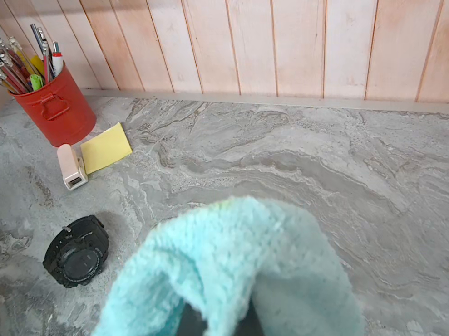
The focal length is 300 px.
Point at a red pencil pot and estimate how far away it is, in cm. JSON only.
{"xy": [57, 109], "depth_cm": 50.9}
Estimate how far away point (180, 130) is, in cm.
51.3
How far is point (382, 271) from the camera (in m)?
0.303
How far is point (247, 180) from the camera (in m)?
0.416
